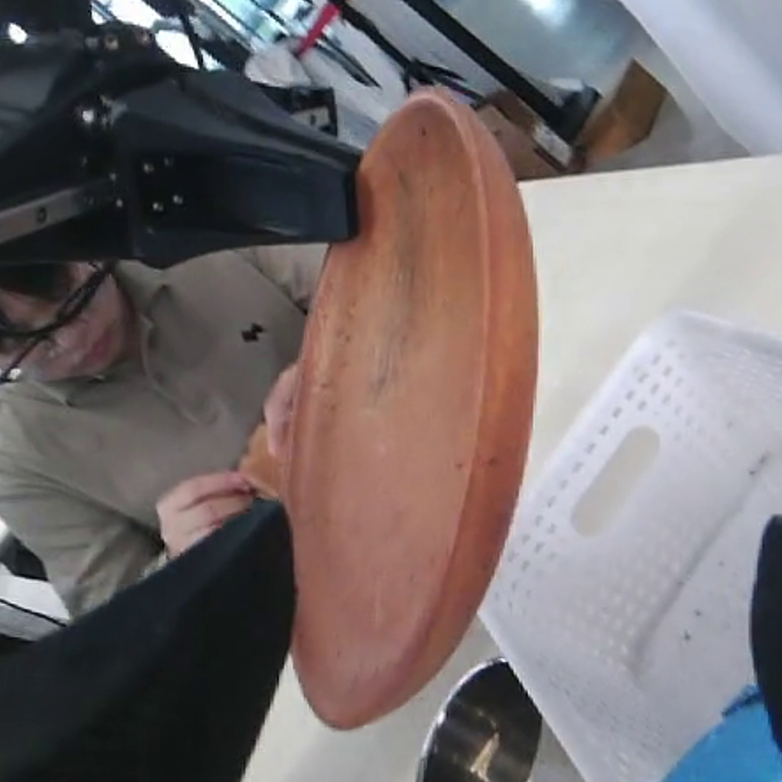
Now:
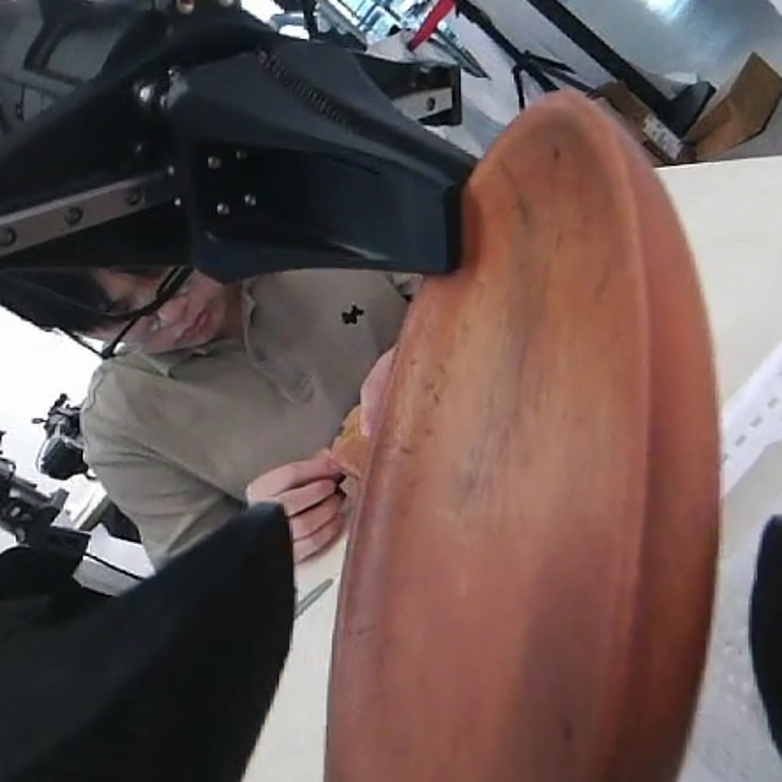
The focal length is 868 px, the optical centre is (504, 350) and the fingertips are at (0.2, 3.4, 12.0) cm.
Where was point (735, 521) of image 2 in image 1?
[605, 501]
